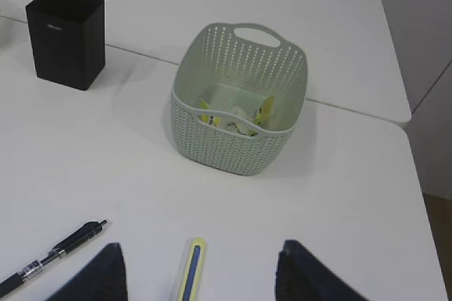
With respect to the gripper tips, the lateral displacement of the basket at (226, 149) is 3.6 centimeters right.
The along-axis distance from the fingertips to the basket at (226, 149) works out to 31.3 centimeters.
